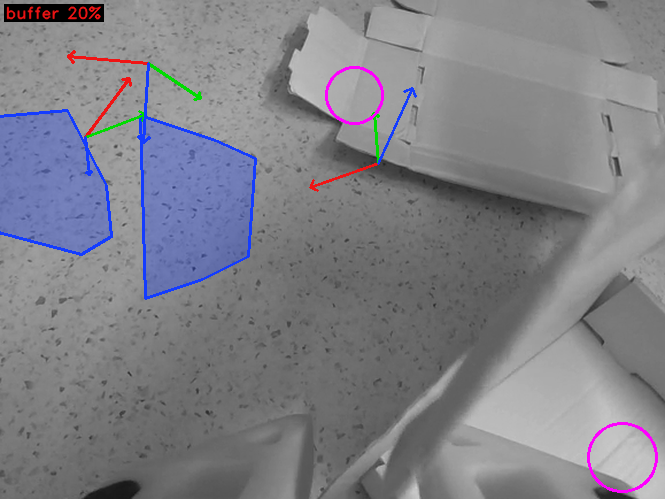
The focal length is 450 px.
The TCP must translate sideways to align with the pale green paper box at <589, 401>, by 10.9 cm right.
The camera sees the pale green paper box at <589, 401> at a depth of 21.6 cm.
